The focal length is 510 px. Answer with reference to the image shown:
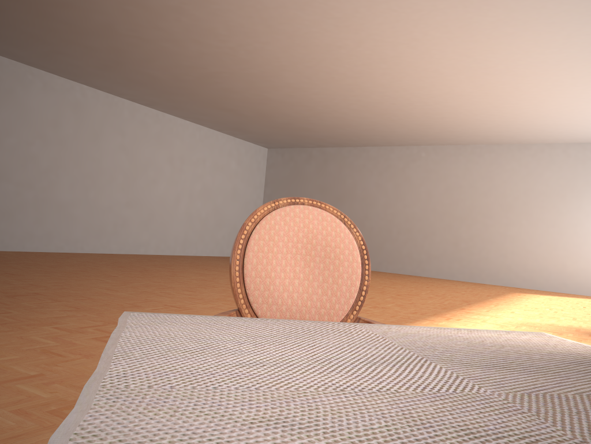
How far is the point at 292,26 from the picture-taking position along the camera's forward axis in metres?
7.74

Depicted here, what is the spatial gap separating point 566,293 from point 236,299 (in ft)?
47.0

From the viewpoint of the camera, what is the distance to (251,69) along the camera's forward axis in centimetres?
995

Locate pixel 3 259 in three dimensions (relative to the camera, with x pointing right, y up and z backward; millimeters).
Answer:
(-5038, -544, -8820)

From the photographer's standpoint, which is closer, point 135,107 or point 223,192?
point 135,107

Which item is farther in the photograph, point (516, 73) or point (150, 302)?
point (516, 73)

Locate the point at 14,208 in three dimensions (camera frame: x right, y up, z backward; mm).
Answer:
(-6019, 411, -10948)

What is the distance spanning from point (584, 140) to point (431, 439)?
594 inches

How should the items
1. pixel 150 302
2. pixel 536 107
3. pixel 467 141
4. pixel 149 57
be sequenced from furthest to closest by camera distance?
pixel 467 141, pixel 536 107, pixel 149 57, pixel 150 302

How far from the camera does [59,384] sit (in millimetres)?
2514

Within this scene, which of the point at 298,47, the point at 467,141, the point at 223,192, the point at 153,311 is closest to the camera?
the point at 153,311

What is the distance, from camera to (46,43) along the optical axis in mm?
9503

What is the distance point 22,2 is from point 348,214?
37.1 feet

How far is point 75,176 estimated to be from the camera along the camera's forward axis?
1214cm

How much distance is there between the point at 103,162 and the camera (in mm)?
12791

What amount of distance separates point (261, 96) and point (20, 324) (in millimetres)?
8929

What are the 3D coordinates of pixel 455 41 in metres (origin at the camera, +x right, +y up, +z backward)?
(2.43, 2.83, -7.76)

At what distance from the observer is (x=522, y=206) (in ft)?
46.6

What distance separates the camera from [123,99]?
13.2 meters

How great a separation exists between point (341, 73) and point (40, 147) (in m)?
6.83

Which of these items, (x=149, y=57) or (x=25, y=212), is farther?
(x=25, y=212)

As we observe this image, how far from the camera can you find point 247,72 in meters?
10.2

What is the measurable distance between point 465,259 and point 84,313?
12.5 metres
